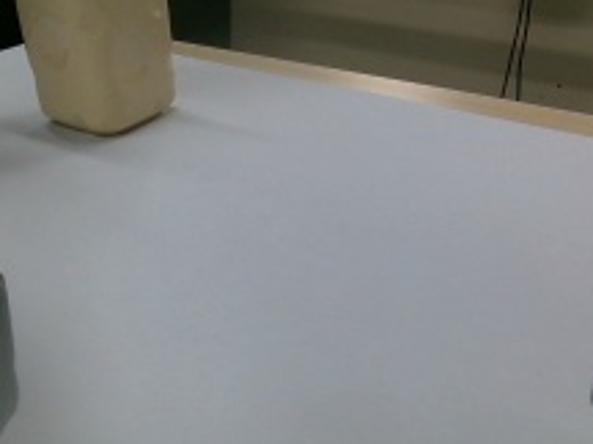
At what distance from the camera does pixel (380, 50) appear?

I'd say 159.4 cm.

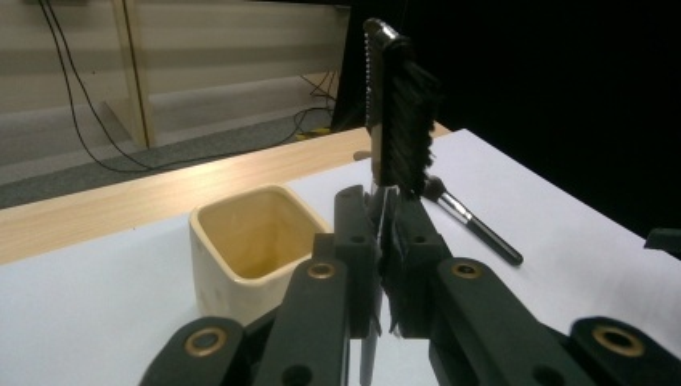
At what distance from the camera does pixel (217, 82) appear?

I'd say 151.5 cm.

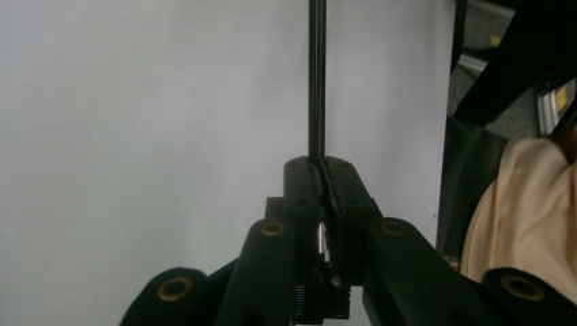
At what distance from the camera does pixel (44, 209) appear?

I'd say 17.3 cm.

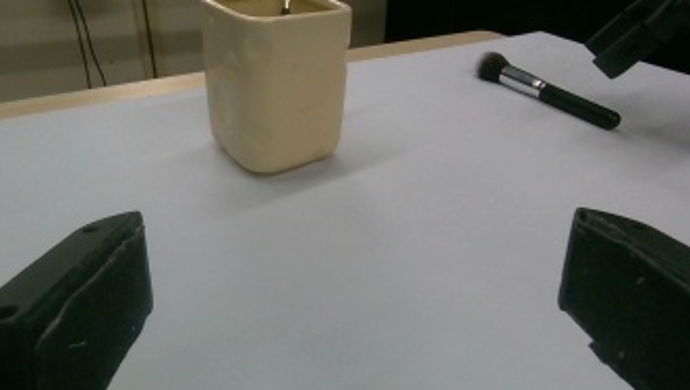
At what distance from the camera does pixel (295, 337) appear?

I'd say 20.6 cm.

